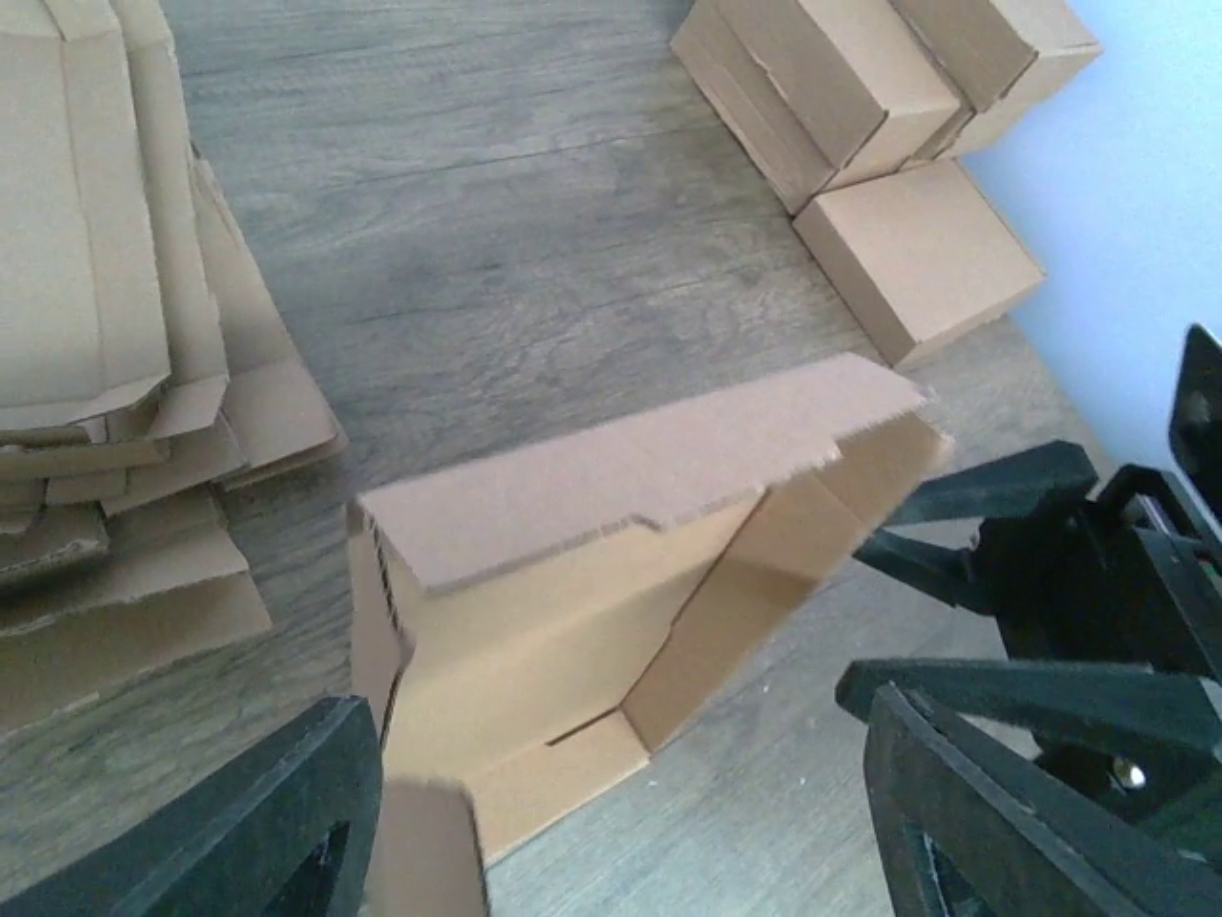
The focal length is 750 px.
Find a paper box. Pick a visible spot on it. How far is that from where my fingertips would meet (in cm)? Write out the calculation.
Where the fingertips would meet: at (623, 737), depth ≈ 9.5 cm
Paper box: at (732, 81), depth ≈ 57.6 cm
Ahead = object depth - fingertip depth = 57.6 - 9.5 = 48.1 cm
Right of the fingertips ≈ 8.7 cm
Down from the fingertips ≈ -33.2 cm
Total distance = √(ahead² + right² + down²) = √(48.1² + 8.7² + (-33.2)²) = 59.1 cm
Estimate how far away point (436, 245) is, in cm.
43.4
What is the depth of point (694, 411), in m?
0.16
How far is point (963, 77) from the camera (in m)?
0.54
